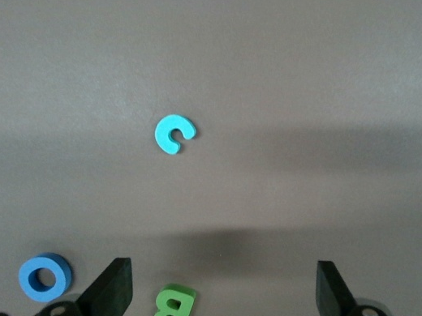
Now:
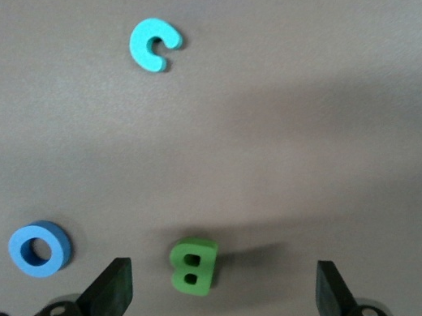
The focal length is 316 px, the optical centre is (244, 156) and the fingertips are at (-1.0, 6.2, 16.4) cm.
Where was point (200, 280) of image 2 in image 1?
out of view
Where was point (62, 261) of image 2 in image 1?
[63, 288]
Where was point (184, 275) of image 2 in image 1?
out of view
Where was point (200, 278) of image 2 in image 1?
out of view
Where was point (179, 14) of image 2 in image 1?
[196, 112]
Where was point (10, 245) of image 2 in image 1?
[20, 273]
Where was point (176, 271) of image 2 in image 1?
[159, 312]
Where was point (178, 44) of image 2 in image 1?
[192, 135]
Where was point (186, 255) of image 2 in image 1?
[169, 299]
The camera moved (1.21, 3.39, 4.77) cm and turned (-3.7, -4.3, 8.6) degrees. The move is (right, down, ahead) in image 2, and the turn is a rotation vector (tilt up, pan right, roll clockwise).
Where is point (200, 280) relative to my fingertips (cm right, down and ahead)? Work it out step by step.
Same point in image 1: out of view, so can't triangulate
Depth by eye ≈ 17.7 cm
Right of the camera = (x − centre x) × depth / focal length = (200 − 244) × 17.7 / 316 = -2.5 cm
Down from the camera = (y − centre y) × depth / focal length = (280 − 156) × 17.7 / 316 = 6.9 cm
From the fingertips = (right, down, depth) − fingertips = (-2.5, 6.9, 17.7) − (-1.0, 6.2, 16.4) = (-1.5, 0.7, 1.3) cm
Is that point where the fingertips would close? maybe
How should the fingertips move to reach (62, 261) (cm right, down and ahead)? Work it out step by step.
Same point in image 1: (63, 288)
Lens distortion: small
With the camera's turn undone = (63, 288) rotated by (3.7, 4.3, -8.6) degrees = (116, 283)
Disparity in x = 116 − 62 = 54 px
Pixels from centre = 116 − 244 = -128 px
Depth = (focal length × move right − pixels from centre × move ahead) / disparity = (316 × 1.21 − (-128) × 4.77) / 54 = (382.36 − (-610.56)) / 54 = 992.92 / 54 = 18.4 cm
Right of the camera ≈ -10.8 cm
Down from the camera ≈ 6.2 cm
From the fingertips = (right, down, depth) − fingertips = (-10.8, 6.2, 18.4) − (-1.0, 6.2, 16.4) = (-9.8, 0.0, 2.0) cm
Is that point where the fingertips would close? no
